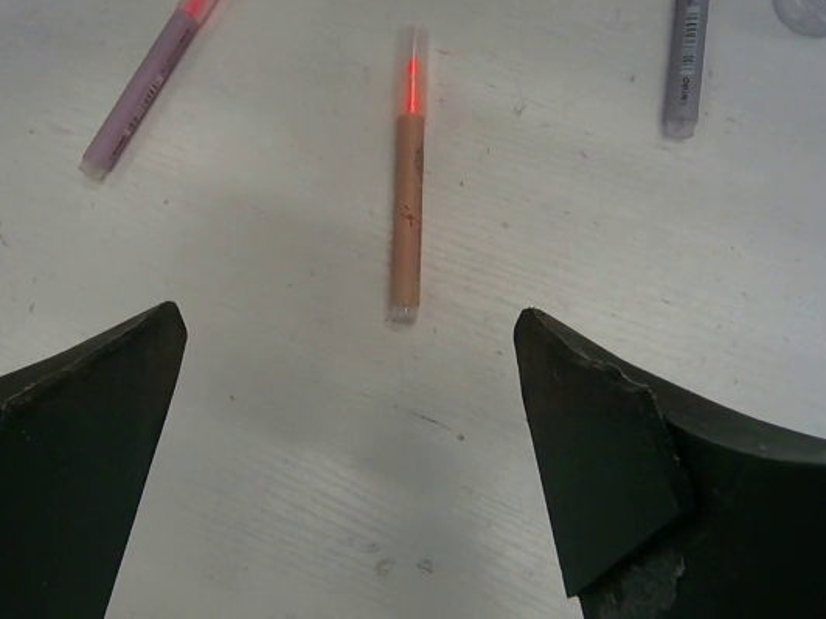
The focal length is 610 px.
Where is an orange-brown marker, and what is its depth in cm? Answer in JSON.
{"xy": [412, 103], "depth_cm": 24.5}
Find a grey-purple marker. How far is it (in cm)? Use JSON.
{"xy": [685, 82], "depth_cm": 23.2}
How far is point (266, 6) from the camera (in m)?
0.267
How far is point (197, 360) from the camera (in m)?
0.244
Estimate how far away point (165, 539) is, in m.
0.234
